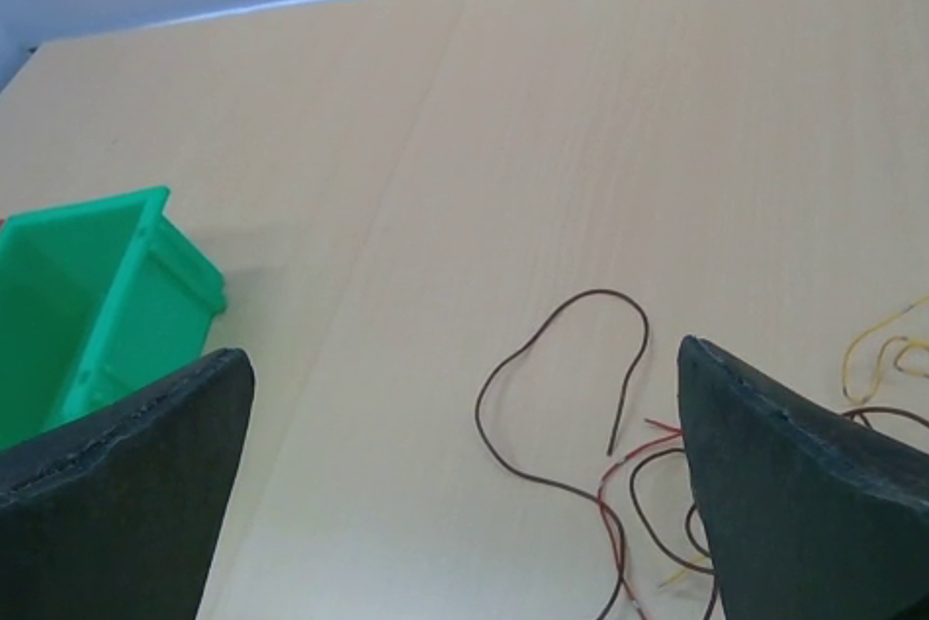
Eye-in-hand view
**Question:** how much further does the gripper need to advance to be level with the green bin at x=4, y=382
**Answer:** Around 15.0 centimeters

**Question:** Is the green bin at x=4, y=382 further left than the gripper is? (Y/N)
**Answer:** Y

